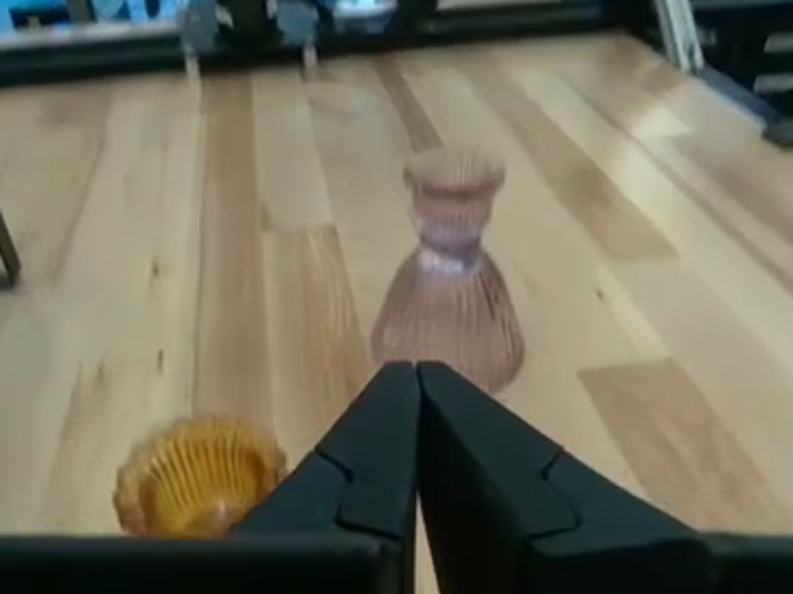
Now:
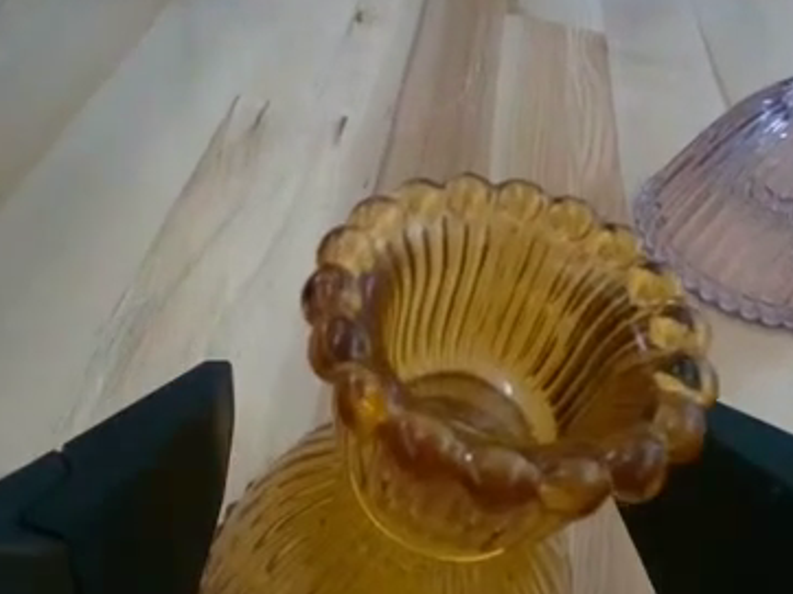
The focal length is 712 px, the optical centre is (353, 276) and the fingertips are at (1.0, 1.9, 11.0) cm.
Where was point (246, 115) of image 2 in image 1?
[90, 372]
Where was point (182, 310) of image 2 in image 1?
[85, 521]
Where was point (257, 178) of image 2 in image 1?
[110, 415]
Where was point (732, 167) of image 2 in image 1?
[412, 306]
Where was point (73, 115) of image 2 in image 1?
out of view
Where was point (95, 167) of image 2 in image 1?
out of view
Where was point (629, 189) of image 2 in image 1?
[366, 336]
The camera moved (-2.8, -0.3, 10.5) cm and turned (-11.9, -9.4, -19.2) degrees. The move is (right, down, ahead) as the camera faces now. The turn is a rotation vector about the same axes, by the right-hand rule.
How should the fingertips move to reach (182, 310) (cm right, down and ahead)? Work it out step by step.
In image 1: (85, 521)
Lens distortion: small, but there's too little parallax to triangulate reliably
Estimated depth: about 18.2 cm
Right of the camera = (x - centre x) * depth / focal length = (182 - 353) * 18.2 / 712 = -4.4 cm
Down from the camera = (y - centre y) * depth / focal length = (310 - 276) * 18.2 / 712 = 0.9 cm
From the fingertips = (right, down, depth) - fingertips = (-4.4, 0.9, 18.2) - (1.0, 1.9, 11.0) = (-5.4, -1.0, 7.2) cm
Between the fingers? no
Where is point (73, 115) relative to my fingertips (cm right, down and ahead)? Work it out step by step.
In image 1: out of view, so can't triangulate
Estimated depth: about 23.1 cm
Right of the camera = (x - centre x) * depth / focal length = (73 - 353) * 23.1 / 712 = -9.1 cm
Down from the camera = (y - centre y) * depth / focal length = (115 - 276) * 23.1 / 712 = -5.2 cm
From the fingertips = (right, down, depth) - fingertips = (-9.1, -5.2, 23.1) - (1.0, 1.9, 11.0) = (-10.1, -7.1, 12.1) cm
Between the fingers? no
